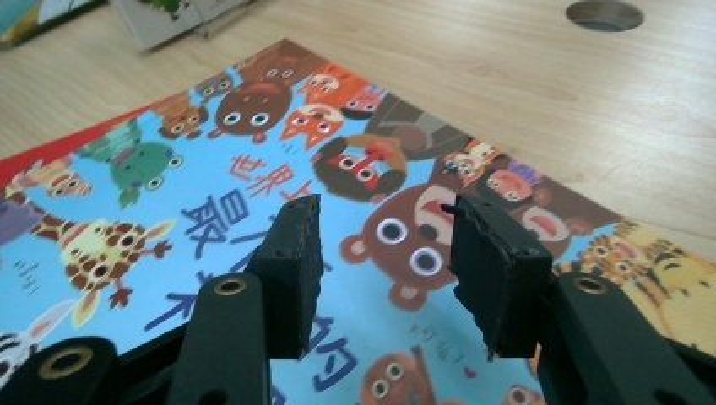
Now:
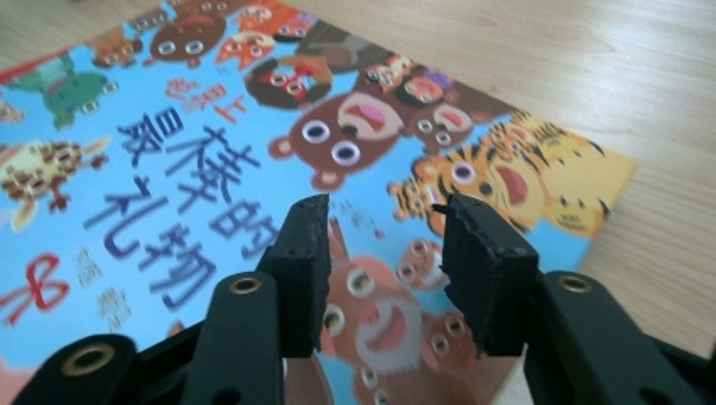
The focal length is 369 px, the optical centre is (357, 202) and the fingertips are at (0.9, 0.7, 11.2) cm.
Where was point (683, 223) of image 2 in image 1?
out of view
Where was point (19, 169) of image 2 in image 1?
[83, 252]
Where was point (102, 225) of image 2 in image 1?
[163, 328]
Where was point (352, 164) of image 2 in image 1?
[433, 276]
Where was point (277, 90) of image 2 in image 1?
[347, 175]
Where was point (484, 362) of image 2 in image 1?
out of view
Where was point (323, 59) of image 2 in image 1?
[395, 141]
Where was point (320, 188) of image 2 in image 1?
[398, 304]
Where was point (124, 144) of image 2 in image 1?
[187, 230]
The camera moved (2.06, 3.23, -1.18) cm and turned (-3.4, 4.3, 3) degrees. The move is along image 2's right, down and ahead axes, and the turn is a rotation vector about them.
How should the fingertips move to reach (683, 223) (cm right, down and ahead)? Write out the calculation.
In image 1: out of view, so can't triangulate
Depth ≈ 14.4 cm
Right of the camera ≈ 12.9 cm
Down from the camera ≈ 0.8 cm
From the fingertips = (right, down, depth) − fingertips = (12.9, 0.8, 14.4) − (0.9, 0.7, 11.2) = (12.0, 0.1, 3.2) cm
Between the fingers? no
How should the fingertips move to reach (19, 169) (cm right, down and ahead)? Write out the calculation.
In image 1: (83, 252)
Lens distortion: small
Corrected for the turn = (83, 252) rotated by (3.4, -4.3, -3) degrees = (42, 248)
Parallax in y = 248 − 169 = 79 px
Pixels from centre = 248 − 202 = 46 px
Depth = (focal length × move down − pixels from centre × move ahead) / parallax = (369 × 3.23 − 46 × (-1.18)) / 79 = (1191.87 − (-54.28)) / 79 = 1246.15 / 79 = 15.8 cm
Right of the camera = (x − centre x) × depth / focal length = (19 − 357) × 15.8 / 369 = -14.5 cm
Down from the camera = (y − centre y) × depth / focal length = (169 − 202) × 15.8 / 369 = -1.4 cm
From the fingertips = (right, down, depth) − fingertips = (-14.5, -1.4, 15.8) − (0.9, 0.7, 11.2) = (-15.4, -2.1, 4.6) cm
Between the fingers? no
